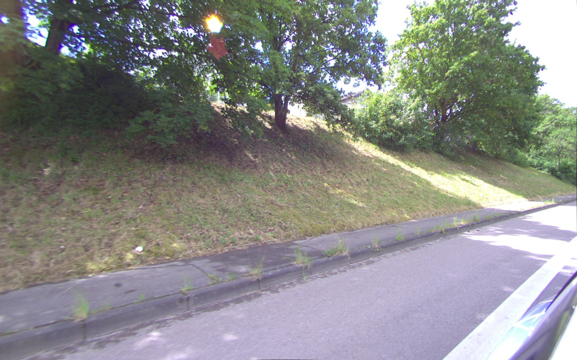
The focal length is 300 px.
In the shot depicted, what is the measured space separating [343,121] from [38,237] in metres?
12.1

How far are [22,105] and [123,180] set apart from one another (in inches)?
143

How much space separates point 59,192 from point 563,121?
55.9 meters

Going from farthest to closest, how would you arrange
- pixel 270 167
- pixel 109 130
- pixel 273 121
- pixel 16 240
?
pixel 273 121 > pixel 270 167 > pixel 109 130 > pixel 16 240

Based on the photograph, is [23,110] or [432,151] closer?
[23,110]

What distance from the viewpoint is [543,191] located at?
77.6 ft

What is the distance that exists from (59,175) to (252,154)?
6.09m

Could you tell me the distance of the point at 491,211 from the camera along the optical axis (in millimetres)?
12231

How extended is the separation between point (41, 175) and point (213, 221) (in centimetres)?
370

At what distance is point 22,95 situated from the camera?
8.00 m

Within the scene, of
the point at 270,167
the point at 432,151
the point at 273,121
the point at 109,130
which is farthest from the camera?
the point at 432,151

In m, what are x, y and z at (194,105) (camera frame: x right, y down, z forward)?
(-2.39, -1.82, 7.91)

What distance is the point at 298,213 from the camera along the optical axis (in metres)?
7.70

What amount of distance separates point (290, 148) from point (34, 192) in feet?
30.3

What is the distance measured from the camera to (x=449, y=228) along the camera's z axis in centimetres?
828

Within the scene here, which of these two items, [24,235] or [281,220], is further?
[281,220]

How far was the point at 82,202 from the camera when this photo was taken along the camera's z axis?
564cm

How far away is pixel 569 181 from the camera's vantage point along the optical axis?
117 feet

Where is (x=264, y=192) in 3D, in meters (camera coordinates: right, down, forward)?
(-0.57, 0.43, 8.46)

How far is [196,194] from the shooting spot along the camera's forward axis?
23.5 feet

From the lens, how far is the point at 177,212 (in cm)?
606

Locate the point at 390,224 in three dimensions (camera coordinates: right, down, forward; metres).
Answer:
(3.10, 1.36, 8.75)
